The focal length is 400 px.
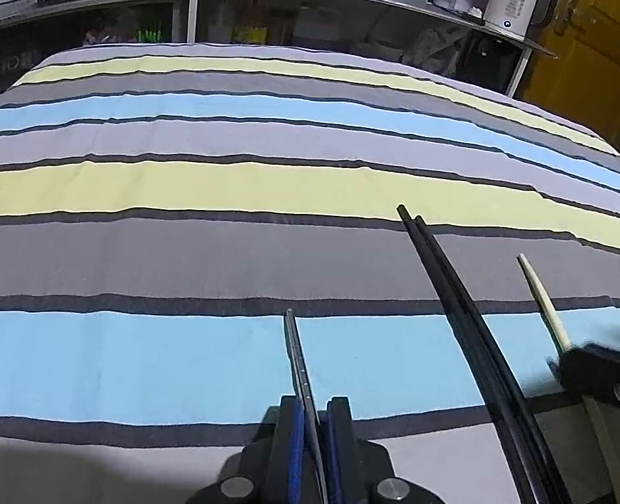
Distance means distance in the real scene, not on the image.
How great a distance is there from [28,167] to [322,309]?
0.192 m

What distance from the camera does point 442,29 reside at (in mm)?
1224

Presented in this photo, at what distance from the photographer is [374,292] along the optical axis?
0.166 metres

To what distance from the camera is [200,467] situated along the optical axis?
0.341ft

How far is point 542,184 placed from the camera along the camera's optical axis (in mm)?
279

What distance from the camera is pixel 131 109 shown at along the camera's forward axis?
0.832 ft

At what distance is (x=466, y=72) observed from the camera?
1.413 m

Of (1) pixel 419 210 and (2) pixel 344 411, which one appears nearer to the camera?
(2) pixel 344 411

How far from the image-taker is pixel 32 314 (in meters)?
0.129

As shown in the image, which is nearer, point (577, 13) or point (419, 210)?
point (419, 210)

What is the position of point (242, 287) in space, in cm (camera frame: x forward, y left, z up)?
(15.6, 2.6, -1.4)

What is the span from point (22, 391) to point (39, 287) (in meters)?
0.047

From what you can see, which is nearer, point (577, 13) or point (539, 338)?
point (539, 338)

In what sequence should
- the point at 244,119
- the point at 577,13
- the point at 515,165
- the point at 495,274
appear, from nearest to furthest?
the point at 495,274
the point at 244,119
the point at 515,165
the point at 577,13

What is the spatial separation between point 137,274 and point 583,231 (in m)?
0.284

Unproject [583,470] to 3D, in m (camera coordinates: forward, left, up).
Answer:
(0.115, -0.110, -0.083)

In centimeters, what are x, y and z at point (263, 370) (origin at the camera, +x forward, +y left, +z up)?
(13.2, 1.6, -4.0)

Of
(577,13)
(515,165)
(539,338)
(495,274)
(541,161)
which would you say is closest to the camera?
(539,338)

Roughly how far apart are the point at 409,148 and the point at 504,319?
0.143 metres

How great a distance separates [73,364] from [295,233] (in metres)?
0.110

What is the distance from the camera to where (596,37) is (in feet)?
3.494

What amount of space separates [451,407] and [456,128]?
0.255 metres

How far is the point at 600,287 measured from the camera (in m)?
0.201
